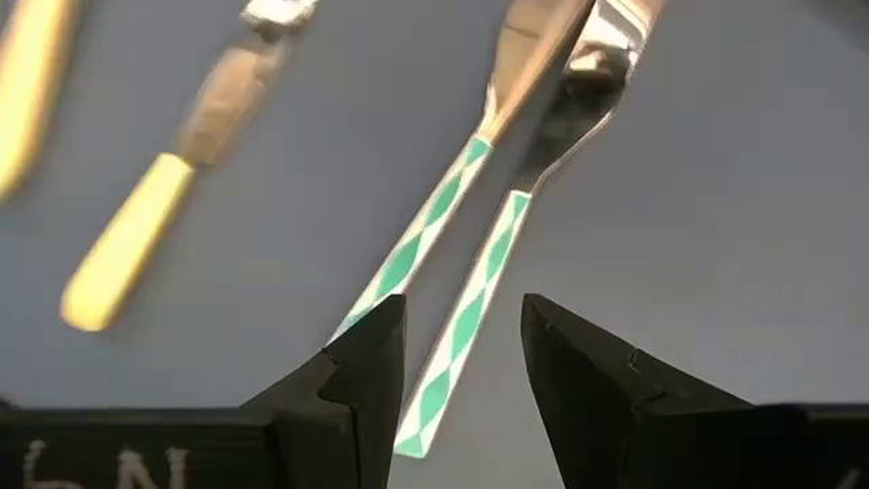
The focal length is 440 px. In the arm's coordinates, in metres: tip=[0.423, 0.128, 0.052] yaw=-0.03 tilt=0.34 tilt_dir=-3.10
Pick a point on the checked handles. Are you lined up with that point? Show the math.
Checked handles: at (469, 315)
Where the gripper would land: (507, 252)
Gap right in the picture ≈ -0.011 m
Gap up in the picture ≈ -0.025 m
Picture right, in the arm's axes = (cos(yaw), sin(yaw)) = (cos(-0.03), sin(-0.03)) = (1.000, -0.030)
Picture up, in the arm's axes = (-sin(yaw), cos(yaw)) = (0.030, 1.000)
Move = gap right × picture right + gap up × picture up = -0.011 × (1.000, -0.030) + (-0.025) × (0.030, 1.000) = (-0.012, -0.025) m
Target = tip + move = (0.423, 0.128) + (-0.012, -0.025) = (0.411, 0.103) m
Length of the move = √((-0.012)² + (-0.025)²) = 0.028 m
Lined up (within 0.02 m)? 0.028 ≥ 0.02, so no
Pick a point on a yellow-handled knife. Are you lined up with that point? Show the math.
Yellow-handled knife: at (129, 258)
Where the gripper would land: (507, 252)
Gap right in the picture ≈ -0.155 m
Gap up in the picture ≈ -0.018 m
Picture right, in the arm's axes = (cos(yaw), sin(yaw)) = (cos(-0.03), sin(-0.03)) = (1.000, -0.030)
Picture up, in the arm's axes = (-sin(yaw), cos(yaw)) = (0.030, 1.000)
Move = gap right × picture right + gap up × picture up = -0.155 × (1.000, -0.030) + (-0.018) × (0.030, 1.000) = (-0.156, -0.013) m
Target = tip + move = (0.423, 0.128) + (-0.156, -0.013) = (0.267, 0.115) m
Length of the move = √((-0.156)² + (-0.013)²) = 0.157 m
Lined up (within 0.02 m)? 0.157 ≥ 0.02, so no
